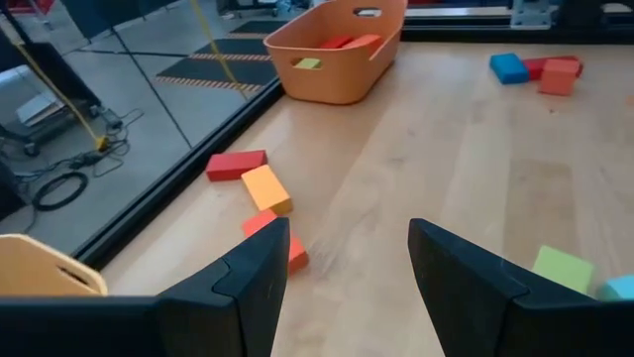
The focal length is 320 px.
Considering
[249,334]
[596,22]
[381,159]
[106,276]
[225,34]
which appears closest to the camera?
[249,334]

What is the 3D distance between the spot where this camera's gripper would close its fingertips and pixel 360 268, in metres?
0.139

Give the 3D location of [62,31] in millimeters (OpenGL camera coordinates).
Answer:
(-2936, 1716, -3637)

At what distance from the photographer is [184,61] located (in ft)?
10.309

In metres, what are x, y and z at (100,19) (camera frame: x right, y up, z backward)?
(-2.698, 1.994, -3.914)

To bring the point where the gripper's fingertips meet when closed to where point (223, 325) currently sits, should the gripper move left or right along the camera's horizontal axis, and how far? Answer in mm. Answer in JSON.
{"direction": "left", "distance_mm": 26}

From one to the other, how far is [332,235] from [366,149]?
118mm

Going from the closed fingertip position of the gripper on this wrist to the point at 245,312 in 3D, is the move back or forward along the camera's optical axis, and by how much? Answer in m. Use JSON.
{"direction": "back", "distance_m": 0.046}

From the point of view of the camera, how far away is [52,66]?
7.576 feet

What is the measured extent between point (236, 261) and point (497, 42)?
56.0 centimetres

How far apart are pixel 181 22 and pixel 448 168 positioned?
15.549 ft

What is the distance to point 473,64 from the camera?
1.479ft

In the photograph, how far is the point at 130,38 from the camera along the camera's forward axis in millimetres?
4028

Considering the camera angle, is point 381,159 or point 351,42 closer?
point 381,159

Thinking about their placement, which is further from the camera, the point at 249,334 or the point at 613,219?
the point at 613,219

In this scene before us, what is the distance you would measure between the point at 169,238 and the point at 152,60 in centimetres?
366.3

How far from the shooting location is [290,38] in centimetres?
46.4

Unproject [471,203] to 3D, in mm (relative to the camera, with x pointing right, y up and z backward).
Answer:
(127, -19, -269)

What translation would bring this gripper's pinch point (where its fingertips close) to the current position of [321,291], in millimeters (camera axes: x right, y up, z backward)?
(-9, -60, -121)

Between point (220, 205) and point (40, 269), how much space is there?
0.459 feet

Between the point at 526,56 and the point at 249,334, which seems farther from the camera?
the point at 526,56

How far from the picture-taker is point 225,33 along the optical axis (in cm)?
363.2

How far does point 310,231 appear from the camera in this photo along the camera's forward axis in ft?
0.896

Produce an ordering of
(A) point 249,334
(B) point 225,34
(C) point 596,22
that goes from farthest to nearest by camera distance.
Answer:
1. (B) point 225,34
2. (C) point 596,22
3. (A) point 249,334

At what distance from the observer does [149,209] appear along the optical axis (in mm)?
309

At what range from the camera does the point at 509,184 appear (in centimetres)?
27.7

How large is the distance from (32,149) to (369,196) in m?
2.731
